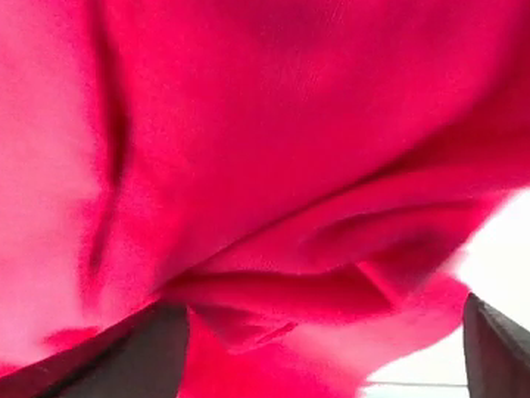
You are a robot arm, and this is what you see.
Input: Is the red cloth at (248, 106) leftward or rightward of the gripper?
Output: Left.
